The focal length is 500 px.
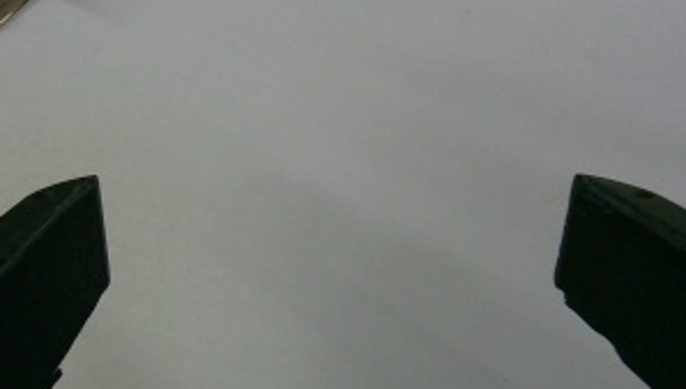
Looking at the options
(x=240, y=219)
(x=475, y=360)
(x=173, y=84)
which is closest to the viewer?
(x=475, y=360)

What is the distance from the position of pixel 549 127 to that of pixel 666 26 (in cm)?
8.1

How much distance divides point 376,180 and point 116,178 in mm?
106

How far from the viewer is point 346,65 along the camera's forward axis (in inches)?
8.83

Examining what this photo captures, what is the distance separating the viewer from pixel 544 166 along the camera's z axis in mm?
197

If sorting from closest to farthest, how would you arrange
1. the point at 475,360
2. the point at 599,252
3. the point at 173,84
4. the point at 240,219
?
1. the point at 599,252
2. the point at 475,360
3. the point at 240,219
4. the point at 173,84

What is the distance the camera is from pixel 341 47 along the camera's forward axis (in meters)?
0.23

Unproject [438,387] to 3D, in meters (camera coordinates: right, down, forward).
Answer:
(0.028, 0.058, 0.159)

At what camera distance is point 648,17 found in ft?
0.77

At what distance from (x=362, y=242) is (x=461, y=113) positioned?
0.231 ft

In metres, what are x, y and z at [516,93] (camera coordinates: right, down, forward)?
(0.071, -0.042, 0.214)

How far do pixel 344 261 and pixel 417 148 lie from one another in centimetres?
5.5

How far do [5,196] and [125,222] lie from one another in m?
0.06

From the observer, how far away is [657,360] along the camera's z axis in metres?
0.08

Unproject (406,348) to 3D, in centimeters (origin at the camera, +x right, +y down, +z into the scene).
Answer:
(1.9, 4.8, 16.5)

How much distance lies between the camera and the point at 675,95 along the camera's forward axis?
21.2 cm

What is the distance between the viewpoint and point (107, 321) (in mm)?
168

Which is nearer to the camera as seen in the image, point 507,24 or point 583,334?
point 583,334

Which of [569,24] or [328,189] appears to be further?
[569,24]

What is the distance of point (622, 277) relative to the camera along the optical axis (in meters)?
0.08

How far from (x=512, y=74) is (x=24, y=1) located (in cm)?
25.5

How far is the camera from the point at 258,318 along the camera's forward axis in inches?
6.65

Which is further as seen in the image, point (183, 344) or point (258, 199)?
point (258, 199)
